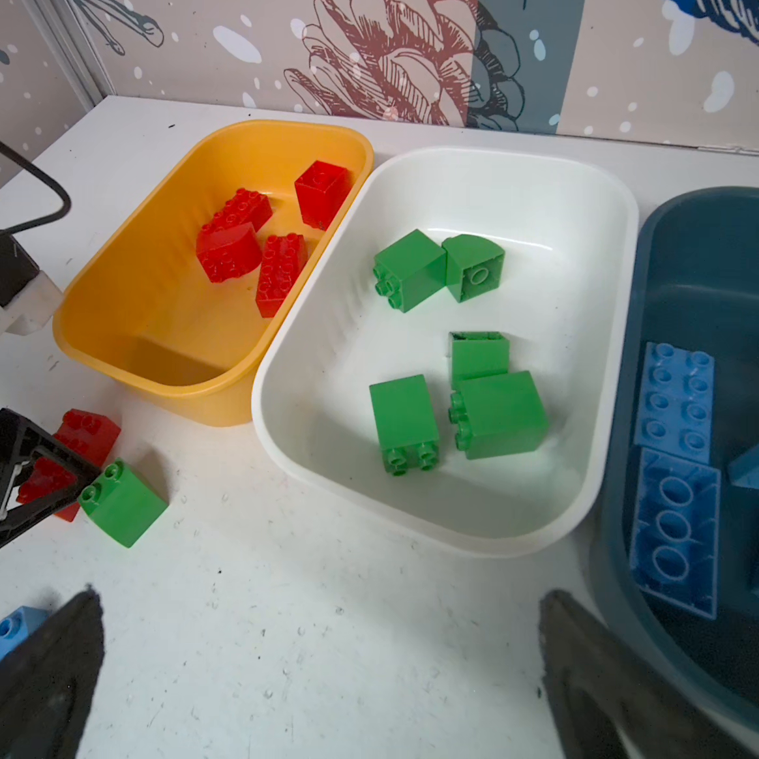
> Is the claim 'the small blue brick at pixel (673, 556) is not on the left side of the photo' correct? Return JSON.
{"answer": "yes"}
> Which side of the green brick at pixel (408, 431) is the inner side, facing the small blue brick at pixel (673, 556), in the image, left or right? Return JSON.
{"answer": "right"}
> Suppose two copies of the white container at pixel (555, 211) slid sideways at the same speed in opposite directions. Which way, left or right, is the one that exits the photo first going? Return JSON.
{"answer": "right"}
> Which side of the photo, bottom or top, should a crop start from so that the small blue brick at pixel (673, 556) disappears before the green brick at pixel (408, 431)? Return JSON.
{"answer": "bottom"}
